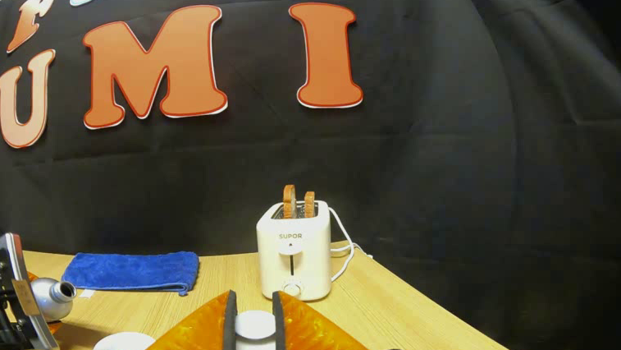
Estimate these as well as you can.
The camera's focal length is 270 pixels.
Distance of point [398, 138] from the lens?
Around 62.7 cm.
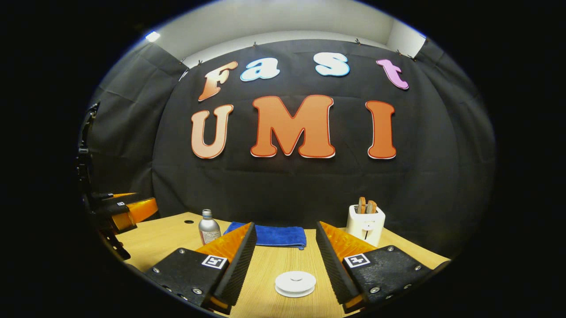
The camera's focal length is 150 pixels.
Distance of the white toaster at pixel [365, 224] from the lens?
Around 33.3 cm.
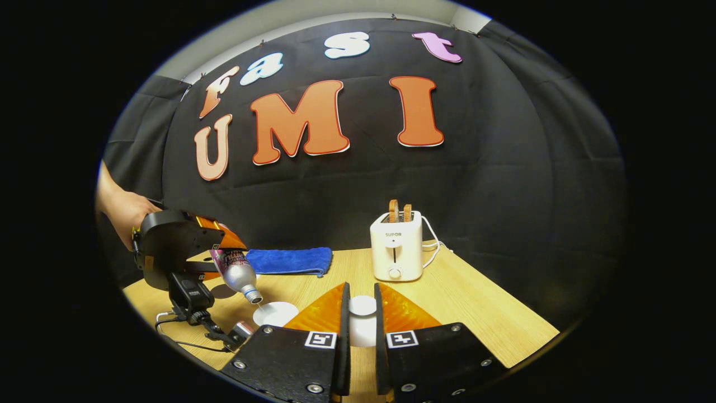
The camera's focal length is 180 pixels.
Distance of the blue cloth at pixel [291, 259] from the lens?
Around 54.5 cm.
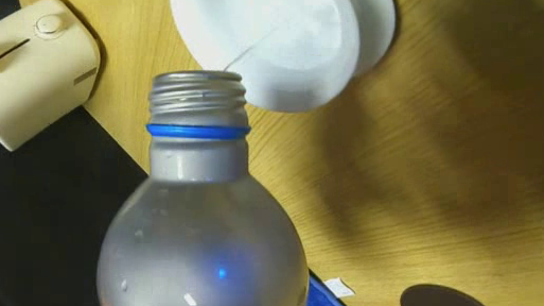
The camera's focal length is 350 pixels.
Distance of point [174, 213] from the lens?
Around 8.1 cm.
